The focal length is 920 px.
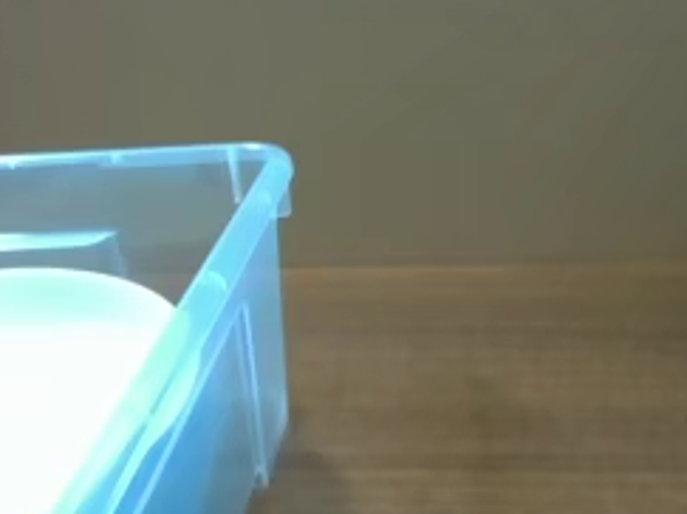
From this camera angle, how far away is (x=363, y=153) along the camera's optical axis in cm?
61.4

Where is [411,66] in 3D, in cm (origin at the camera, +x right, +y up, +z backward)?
(4.5, 12.0, -58.2)

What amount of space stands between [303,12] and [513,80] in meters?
0.135

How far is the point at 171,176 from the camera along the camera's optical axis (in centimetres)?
45.9

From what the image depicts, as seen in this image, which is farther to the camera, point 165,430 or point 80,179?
point 80,179

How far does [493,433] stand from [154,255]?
0.187 metres

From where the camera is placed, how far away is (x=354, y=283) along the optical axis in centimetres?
62.3

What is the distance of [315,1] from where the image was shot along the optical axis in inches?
22.63

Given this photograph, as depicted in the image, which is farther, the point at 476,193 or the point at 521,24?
the point at 476,193

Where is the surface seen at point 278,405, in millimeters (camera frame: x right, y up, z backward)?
(-30, -74, -466)

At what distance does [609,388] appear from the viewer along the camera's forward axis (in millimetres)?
468

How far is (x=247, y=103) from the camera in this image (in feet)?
2.008

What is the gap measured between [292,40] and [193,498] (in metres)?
0.345

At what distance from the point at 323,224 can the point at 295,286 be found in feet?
0.155

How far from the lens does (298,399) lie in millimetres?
496

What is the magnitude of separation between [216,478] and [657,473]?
195mm

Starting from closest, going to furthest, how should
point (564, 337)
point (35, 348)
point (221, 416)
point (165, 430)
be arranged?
point (165, 430)
point (221, 416)
point (35, 348)
point (564, 337)

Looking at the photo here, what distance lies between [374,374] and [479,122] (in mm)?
185

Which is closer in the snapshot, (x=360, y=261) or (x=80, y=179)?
(x=80, y=179)

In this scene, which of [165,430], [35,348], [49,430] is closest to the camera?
[165,430]

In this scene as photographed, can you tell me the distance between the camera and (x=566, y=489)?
0.398 m

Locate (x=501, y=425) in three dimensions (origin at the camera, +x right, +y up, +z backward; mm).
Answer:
(80, -84, -451)

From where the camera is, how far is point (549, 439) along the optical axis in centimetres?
43.3
